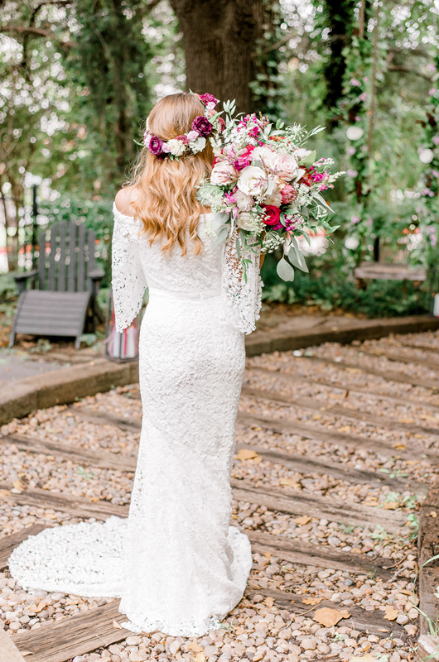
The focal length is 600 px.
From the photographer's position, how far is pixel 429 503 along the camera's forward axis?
2.94m

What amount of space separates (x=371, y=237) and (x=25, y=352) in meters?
4.31

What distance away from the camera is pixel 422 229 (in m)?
6.50

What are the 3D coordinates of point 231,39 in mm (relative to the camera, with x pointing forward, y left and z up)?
(5445, -109, 2645)

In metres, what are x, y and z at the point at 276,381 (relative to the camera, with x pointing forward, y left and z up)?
(5.36, -0.51, -0.45)

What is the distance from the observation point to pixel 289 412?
4.66 metres

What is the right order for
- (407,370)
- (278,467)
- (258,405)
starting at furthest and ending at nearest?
(407,370) → (258,405) → (278,467)

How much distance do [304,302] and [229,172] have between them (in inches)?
256

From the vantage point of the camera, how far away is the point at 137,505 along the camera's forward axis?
2.42 m

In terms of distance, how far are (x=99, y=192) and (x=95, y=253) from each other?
6.78ft

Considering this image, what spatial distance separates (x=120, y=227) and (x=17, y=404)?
2344 millimetres

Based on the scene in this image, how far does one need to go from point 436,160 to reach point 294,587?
492 centimetres

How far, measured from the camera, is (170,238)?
2158 millimetres

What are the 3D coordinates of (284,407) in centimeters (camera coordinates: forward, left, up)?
(478, -52, -61)

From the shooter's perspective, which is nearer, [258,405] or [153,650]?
[153,650]

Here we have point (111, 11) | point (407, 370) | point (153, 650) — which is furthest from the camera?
point (111, 11)

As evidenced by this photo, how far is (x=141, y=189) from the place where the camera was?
2193mm

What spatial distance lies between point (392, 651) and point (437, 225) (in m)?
5.19

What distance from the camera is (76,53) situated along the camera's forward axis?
7926 mm

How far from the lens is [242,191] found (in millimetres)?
2061

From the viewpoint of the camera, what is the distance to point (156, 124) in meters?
2.14

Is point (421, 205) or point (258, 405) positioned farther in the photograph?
point (421, 205)

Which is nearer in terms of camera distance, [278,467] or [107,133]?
[278,467]
